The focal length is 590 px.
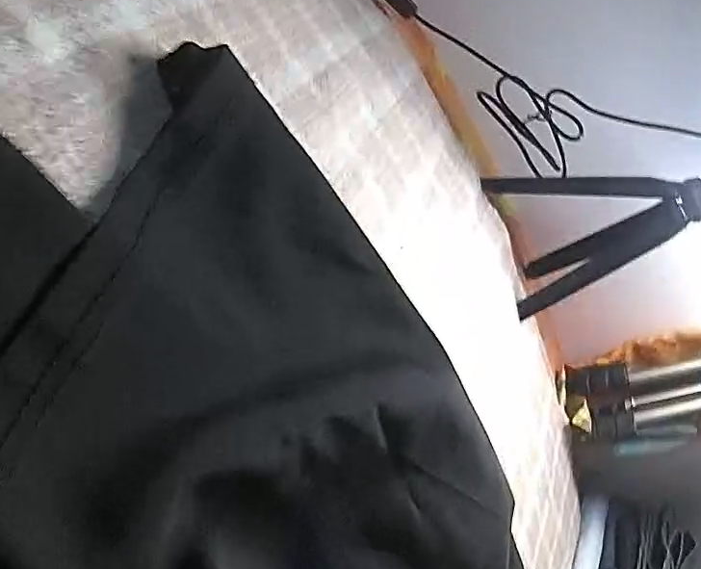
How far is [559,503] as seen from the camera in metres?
0.477

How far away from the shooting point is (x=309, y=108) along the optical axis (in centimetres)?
24.7

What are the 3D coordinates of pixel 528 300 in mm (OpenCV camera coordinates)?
(135, 10, 432)

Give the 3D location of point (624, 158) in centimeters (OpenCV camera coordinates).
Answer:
(22.0, -10.0, 42.2)

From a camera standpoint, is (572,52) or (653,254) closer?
(572,52)

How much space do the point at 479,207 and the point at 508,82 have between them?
0.336ft

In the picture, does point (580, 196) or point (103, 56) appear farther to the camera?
point (580, 196)

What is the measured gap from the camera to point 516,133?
42.9 centimetres

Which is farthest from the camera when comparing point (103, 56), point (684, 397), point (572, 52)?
point (684, 397)

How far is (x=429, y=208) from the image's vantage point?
0.332 m

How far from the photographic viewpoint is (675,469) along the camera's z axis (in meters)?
0.585

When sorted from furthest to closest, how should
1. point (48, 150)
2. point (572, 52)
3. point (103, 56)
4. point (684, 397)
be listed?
point (684, 397)
point (572, 52)
point (103, 56)
point (48, 150)

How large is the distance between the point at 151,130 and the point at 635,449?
52.0cm

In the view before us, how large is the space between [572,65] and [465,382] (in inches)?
10.54

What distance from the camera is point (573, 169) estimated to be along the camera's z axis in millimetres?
434

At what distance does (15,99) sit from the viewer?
12.5 centimetres

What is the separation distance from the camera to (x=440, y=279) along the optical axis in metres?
0.320

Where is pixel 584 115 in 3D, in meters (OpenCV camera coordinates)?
(0.186, -0.130, 0.420)

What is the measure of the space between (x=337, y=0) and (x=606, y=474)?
0.525 metres

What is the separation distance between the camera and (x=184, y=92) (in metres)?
0.171

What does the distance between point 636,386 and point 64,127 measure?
0.528 m

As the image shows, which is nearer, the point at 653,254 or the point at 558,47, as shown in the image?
the point at 558,47

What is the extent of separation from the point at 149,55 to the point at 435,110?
0.842ft
